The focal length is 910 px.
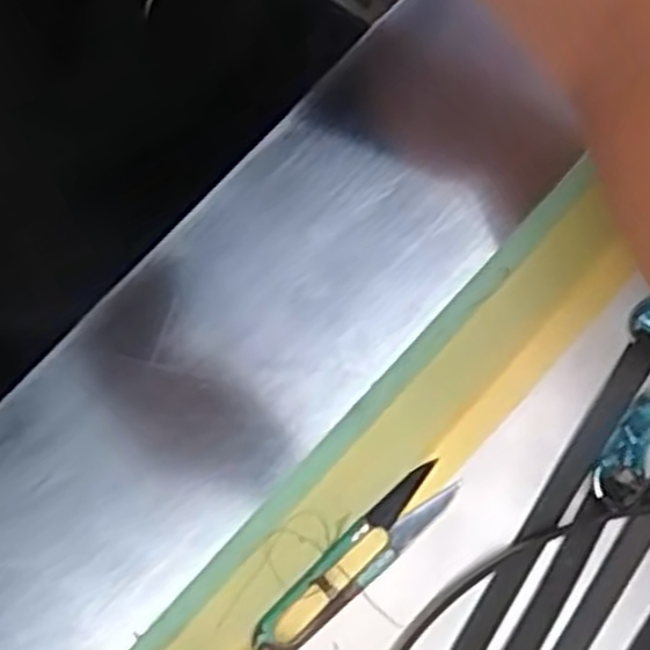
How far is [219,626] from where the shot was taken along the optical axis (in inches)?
14.60

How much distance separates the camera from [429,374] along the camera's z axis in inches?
15.45

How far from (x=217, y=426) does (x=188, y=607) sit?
0.249ft

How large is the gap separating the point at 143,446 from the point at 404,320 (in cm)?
12.5

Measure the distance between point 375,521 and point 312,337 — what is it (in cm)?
8.4

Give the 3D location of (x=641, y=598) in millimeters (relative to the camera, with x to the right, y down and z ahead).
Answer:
(132, 114, 368)

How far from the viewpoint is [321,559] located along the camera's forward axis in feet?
1.219

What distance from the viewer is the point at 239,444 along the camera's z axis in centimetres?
39.0

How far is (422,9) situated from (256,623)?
29.1cm

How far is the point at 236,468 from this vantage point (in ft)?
1.269

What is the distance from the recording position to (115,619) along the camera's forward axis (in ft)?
1.227

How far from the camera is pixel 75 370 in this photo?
15.43 inches

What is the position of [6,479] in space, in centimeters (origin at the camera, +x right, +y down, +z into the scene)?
(-13.4, 6.5, 38.7)

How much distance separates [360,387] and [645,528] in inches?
5.26

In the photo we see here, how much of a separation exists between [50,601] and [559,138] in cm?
29.9

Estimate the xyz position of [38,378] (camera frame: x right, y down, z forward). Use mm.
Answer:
(-121, 23, 390)

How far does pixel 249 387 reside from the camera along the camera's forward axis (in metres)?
0.395

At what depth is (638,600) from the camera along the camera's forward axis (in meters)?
0.368
